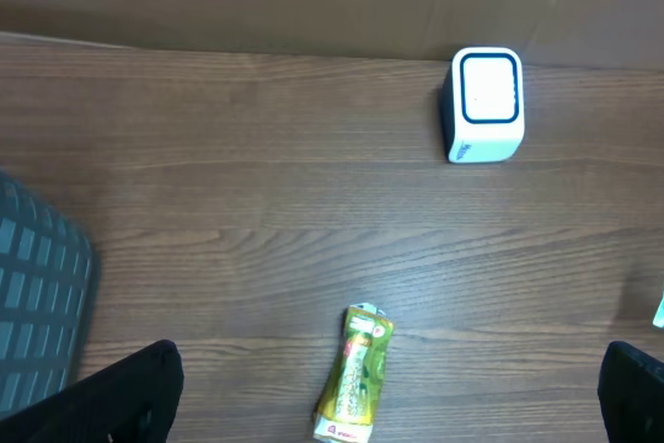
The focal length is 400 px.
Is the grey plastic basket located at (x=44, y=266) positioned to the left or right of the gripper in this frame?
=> Left.
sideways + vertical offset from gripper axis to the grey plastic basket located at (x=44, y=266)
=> 28.5 cm to the left, 10.7 cm down.
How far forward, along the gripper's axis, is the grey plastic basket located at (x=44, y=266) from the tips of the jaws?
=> 21.0 cm.
